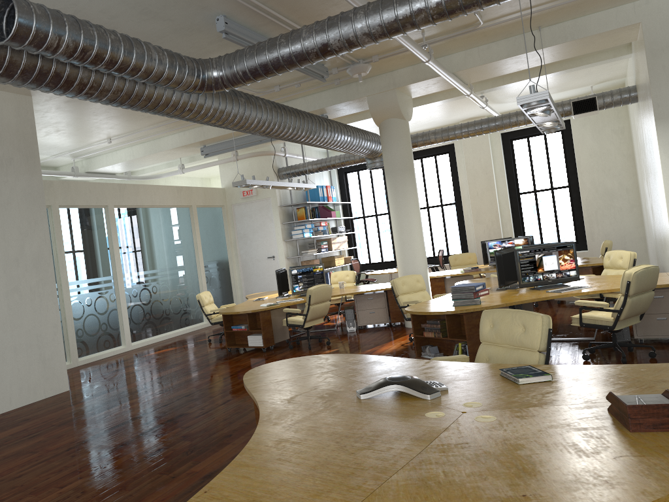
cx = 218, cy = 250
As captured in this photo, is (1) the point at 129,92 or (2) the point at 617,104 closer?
(1) the point at 129,92

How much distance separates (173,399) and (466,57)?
697cm

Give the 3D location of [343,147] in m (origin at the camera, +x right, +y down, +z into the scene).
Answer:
(2.25, -1.87, 10.47)

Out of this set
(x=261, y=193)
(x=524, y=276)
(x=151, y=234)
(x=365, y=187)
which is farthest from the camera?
(x=365, y=187)

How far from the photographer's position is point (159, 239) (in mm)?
13302

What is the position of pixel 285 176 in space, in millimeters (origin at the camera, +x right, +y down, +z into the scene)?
(1734, -1917, 14982)

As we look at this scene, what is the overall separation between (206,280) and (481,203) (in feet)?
24.8

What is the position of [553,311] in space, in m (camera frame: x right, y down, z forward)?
(5.80, 1.05, 10.05)

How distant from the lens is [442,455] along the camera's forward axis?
8.11ft

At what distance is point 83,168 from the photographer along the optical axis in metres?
14.1

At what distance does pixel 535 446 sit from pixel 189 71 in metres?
4.38

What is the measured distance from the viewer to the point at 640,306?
622 cm

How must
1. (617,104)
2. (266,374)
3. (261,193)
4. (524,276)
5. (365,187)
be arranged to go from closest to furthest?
(266,374)
(524,276)
(617,104)
(261,193)
(365,187)

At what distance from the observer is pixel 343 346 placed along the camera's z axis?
9.35 metres

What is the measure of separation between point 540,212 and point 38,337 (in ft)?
64.6

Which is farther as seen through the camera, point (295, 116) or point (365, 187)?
point (365, 187)

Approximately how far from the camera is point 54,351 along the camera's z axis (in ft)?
28.0

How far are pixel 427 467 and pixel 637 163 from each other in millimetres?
13475

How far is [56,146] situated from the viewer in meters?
12.2

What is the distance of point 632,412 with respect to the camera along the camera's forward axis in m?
2.45

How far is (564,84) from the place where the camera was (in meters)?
12.7

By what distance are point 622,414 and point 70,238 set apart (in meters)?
9.79
